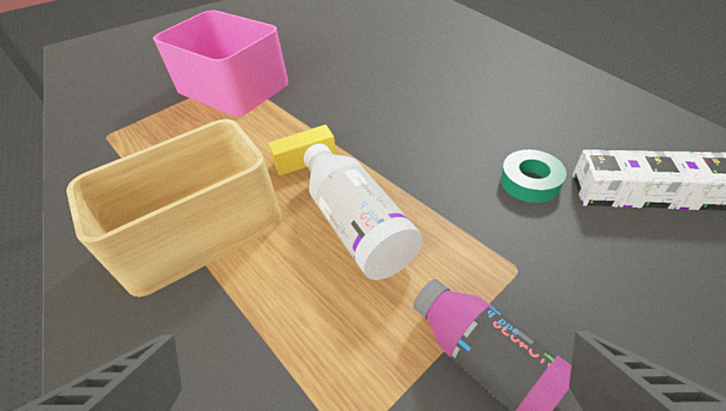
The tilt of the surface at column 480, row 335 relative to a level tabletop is 21°.
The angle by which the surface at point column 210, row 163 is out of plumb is 0°.
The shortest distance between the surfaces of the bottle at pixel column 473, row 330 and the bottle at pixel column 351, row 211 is 4 centimeters.
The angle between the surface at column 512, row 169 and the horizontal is 0°.
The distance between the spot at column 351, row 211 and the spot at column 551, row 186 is 21 centimeters.
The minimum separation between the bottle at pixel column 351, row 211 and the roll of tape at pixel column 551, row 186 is 13 centimeters.
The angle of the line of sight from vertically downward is 43°.
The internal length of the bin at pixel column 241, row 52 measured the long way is 15 centimeters.
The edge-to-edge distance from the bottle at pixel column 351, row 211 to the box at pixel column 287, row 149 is 2 centimeters.
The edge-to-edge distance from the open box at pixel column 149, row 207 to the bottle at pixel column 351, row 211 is 3 centimeters.
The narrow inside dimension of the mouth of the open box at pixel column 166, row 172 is 9 centimeters.
